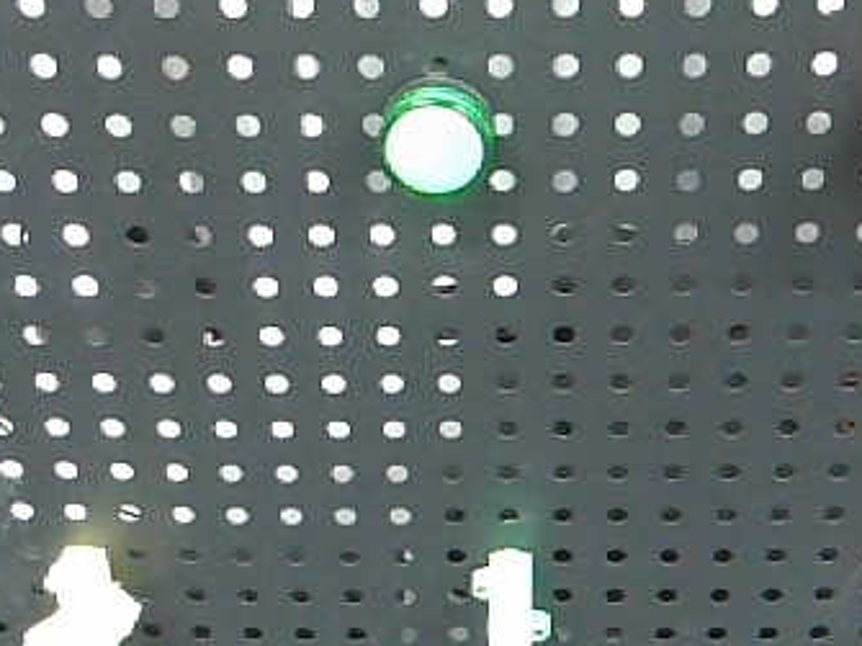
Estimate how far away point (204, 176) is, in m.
0.321
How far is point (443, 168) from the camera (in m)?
0.306
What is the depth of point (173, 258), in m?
0.331
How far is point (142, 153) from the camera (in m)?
0.318
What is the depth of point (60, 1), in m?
0.301
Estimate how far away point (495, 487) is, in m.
0.367
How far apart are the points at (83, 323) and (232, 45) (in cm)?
9.5
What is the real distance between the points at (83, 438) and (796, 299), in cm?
20.5
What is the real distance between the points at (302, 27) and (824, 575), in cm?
22.6
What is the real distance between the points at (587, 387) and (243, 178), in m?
0.109
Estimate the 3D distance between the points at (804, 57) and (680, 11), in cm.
3.2
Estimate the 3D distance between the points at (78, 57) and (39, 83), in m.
0.014
